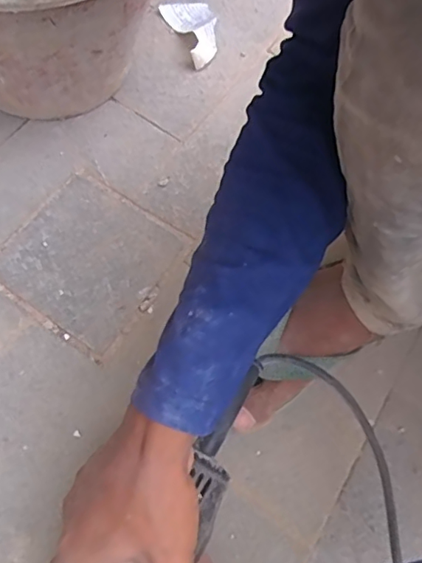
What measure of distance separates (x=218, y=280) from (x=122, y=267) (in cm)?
22.4

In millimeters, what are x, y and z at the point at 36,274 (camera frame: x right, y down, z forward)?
(-168, -7, 474)

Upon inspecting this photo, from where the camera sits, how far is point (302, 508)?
1.437 ft

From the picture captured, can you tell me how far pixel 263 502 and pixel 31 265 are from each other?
29.3cm

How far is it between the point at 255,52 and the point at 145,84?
14.9 centimetres

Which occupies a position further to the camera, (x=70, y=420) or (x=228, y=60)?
(x=228, y=60)

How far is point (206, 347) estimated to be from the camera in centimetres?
28.8

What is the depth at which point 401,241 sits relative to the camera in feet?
0.80

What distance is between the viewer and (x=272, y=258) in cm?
29.6

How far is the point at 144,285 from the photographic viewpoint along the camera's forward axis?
491 millimetres

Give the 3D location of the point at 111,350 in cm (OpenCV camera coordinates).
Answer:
(-9.3, 6.1, 46.1)

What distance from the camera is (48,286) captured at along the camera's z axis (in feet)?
1.55

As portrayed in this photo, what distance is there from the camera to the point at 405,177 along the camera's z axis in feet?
0.61

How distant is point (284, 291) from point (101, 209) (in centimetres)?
26.9

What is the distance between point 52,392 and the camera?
434 millimetres

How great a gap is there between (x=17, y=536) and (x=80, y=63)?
0.41 meters

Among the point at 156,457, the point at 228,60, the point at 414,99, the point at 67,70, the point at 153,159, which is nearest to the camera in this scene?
the point at 414,99

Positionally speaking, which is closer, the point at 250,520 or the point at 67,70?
the point at 250,520

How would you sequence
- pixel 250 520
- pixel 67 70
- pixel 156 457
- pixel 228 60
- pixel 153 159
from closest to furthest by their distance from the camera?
pixel 156 457
pixel 250 520
pixel 67 70
pixel 153 159
pixel 228 60

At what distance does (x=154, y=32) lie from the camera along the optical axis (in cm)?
62.6

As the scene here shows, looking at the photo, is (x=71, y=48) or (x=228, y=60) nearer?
(x=71, y=48)

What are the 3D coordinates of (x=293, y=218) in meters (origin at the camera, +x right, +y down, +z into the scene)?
(0.044, -0.036, 0.297)

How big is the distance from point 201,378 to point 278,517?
208 mm
